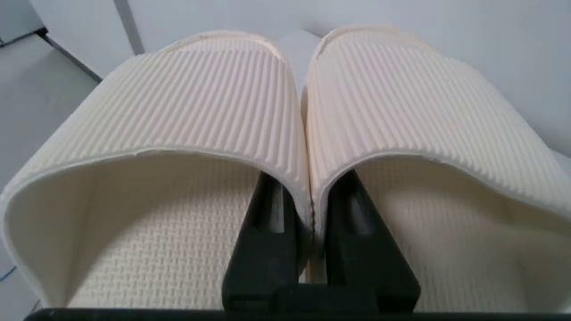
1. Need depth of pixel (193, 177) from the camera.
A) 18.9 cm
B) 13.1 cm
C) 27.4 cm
A
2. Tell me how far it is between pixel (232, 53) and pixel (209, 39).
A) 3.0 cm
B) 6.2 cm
A
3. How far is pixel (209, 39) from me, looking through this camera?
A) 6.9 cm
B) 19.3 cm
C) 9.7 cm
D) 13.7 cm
B
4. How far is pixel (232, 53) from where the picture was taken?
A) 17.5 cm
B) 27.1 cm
A
